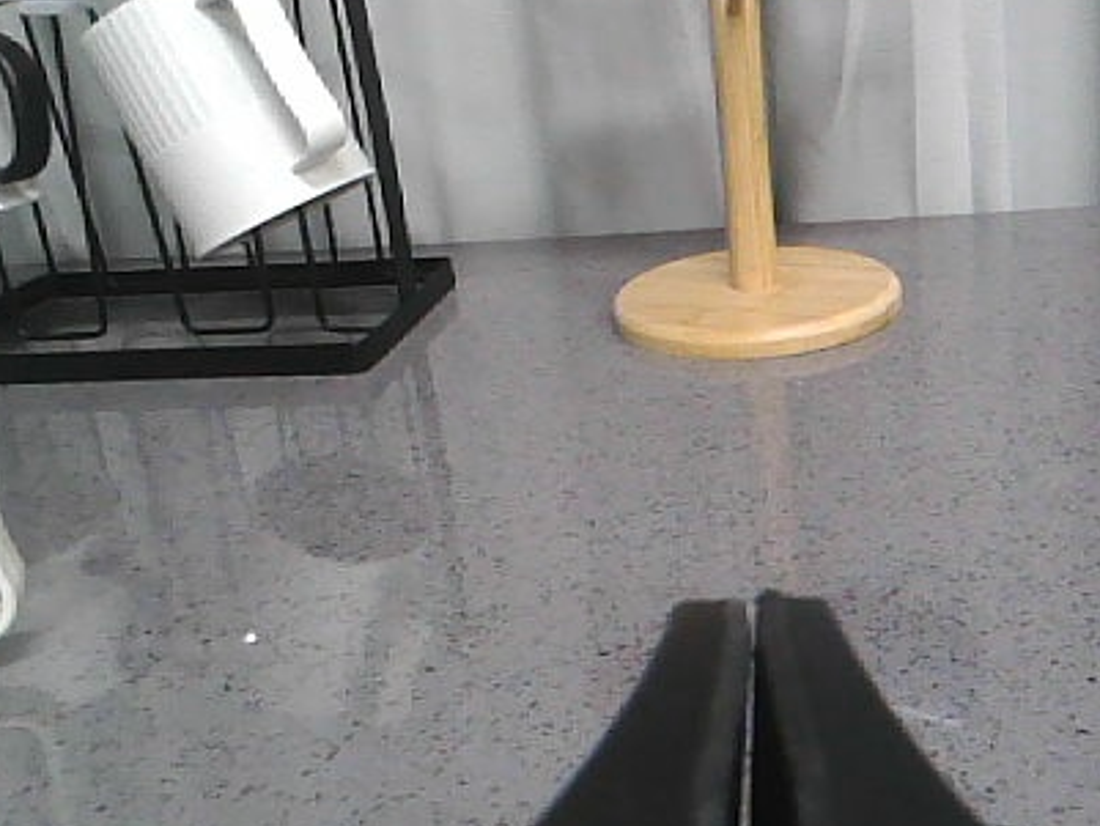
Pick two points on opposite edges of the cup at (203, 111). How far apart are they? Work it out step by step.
Physical size ≈ 7.7 cm
Edge pixels: (137, 149), (305, 56)
Size in pixels = √((305 − 137)² + (149 − 56)²) = 192 px
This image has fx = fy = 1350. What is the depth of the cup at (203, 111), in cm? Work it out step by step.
Distance = focal length × physical size / size in pixels = 1350 × 7.7 / 192 = 54.1 cm
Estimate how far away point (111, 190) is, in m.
0.71
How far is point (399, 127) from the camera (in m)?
0.80
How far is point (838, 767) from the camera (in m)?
0.09
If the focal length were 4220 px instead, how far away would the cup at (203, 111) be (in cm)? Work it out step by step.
Distance = focal length × physical size / size in pixels = 4220 × 7.7 / 192 = 169.2 cm
